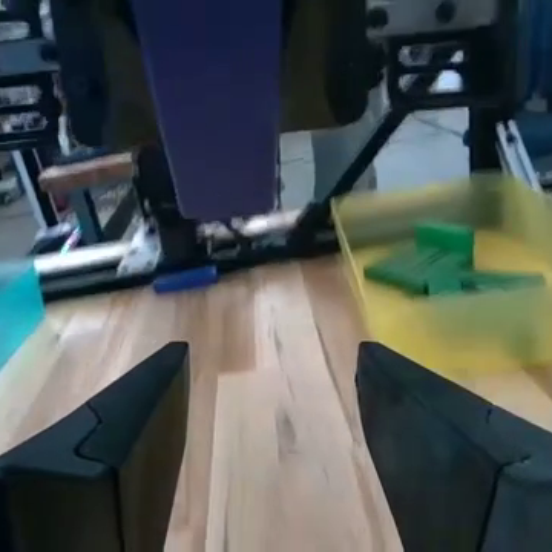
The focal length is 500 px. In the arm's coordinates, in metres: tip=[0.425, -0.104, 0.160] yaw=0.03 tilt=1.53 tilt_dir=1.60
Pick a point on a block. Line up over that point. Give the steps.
Block: pixel (216, 106)
Where the gripper would land: below the picture
Error right in the picture ≈ -0.003 m
Error up in the picture ≈ 0.012 m
Picture right, in the arm's axes = (cos(yaw), sin(yaw)) = (cos(0.03), sin(0.03)) = (1.000, 0.030)
Picture up, in the arm's axes = (-sin(yaw), cos(yaw)) = (-0.030, 1.000)
Move = error right · picture right + error up · picture up = -0.003 · (1.000, 0.030) + 0.012 · (-0.030, 1.000) = (-0.003, 0.012) m
Goal = tip + move = (0.425, -0.104) + (-0.003, 0.012) = (0.422, -0.092) m
Distance to move = √((-0.003)² + 0.012²) = 0.012 m
Lined up before moving (within 0.02 m)? 0.012 < 0.02, so yes
